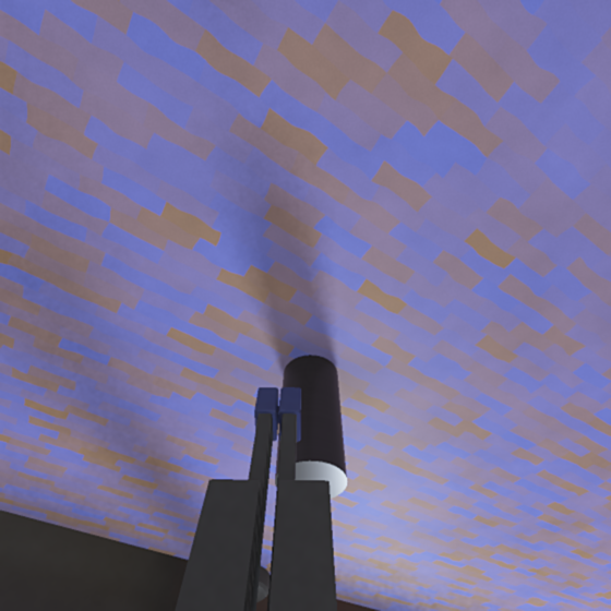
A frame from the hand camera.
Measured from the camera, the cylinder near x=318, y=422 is 23 cm away.
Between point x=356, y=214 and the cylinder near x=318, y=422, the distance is 13 cm.
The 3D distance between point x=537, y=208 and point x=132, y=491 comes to 43 cm.
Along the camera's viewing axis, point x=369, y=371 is 28 cm out.
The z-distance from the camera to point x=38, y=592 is 49 cm.
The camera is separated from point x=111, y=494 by 39 cm.
